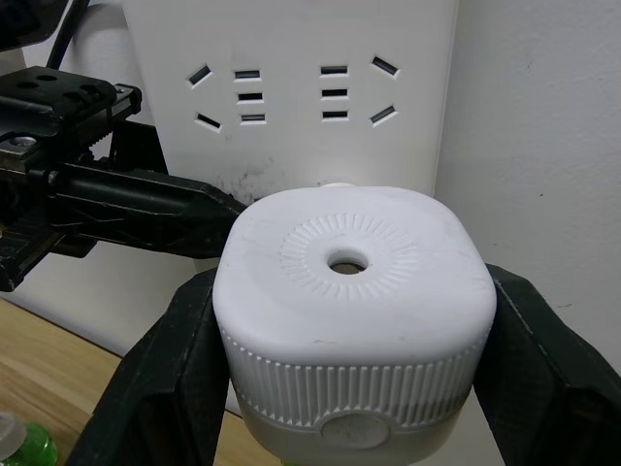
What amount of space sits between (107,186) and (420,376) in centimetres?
10.5

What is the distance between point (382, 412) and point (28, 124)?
125 mm

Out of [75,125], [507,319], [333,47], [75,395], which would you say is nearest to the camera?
[507,319]

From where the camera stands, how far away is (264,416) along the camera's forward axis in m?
0.07

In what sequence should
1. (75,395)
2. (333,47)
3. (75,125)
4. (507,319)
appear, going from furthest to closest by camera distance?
(75,395) → (75,125) → (333,47) → (507,319)

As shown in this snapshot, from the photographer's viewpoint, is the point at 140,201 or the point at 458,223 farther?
the point at 140,201

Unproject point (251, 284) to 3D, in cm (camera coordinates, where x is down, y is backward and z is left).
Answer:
(1.0, -7.2, 1.1)

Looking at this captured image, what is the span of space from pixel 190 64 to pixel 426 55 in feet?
0.21

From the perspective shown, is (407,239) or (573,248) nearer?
(407,239)

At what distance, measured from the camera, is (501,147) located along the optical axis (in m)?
0.13

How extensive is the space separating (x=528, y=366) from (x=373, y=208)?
4.6 cm

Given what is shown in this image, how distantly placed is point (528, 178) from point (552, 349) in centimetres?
8.6

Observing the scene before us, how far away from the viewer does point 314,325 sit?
65 mm

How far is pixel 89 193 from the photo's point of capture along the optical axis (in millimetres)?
116

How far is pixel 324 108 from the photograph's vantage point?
0.11 m

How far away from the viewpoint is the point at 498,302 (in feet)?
0.25

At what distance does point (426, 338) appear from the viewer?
0.06 m

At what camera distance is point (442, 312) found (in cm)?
6.7

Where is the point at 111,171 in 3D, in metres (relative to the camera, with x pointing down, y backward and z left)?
(-0.020, -0.118, 0.063)

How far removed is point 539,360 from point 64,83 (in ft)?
0.51

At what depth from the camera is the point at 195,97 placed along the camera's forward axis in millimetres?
110

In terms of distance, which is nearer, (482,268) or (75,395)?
(482,268)

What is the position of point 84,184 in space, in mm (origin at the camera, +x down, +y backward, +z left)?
(-15, -117, 71)
